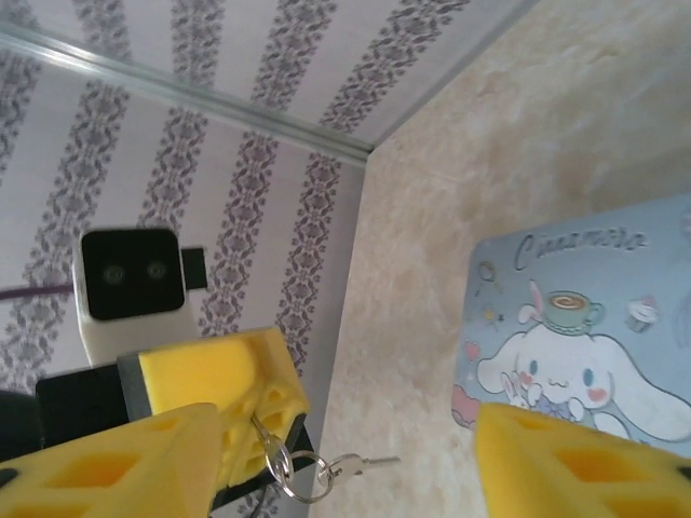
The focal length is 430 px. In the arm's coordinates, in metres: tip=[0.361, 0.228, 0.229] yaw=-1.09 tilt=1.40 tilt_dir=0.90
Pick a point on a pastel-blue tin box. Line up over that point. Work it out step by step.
Pastel-blue tin box: pixel (583, 324)
Where the gripper would land: right of the picture
Offset right in the picture ≈ -0.034 m
Offset up in the picture ≈ 0.075 m
Picture right, in the arm's axes = (cos(yaw), sin(yaw)) = (cos(-1.09), sin(-1.09)) = (0.462, -0.887)
Picture up, in the arm's axes = (-sin(yaw), cos(yaw)) = (0.887, 0.462)
Move = offset right × picture right + offset up × picture up = -0.034 × (0.462, -0.887) + 0.075 × (0.887, 0.462) = (0.051, 0.065) m
New position = tip + move = (0.361, 0.228) + (0.051, 0.065) = (0.412, 0.293) m
Distance to move = √(0.051² + 0.065²) = 0.083 m
Already lined up (within 0.02 m)? 0.083 ≥ 0.02, so no
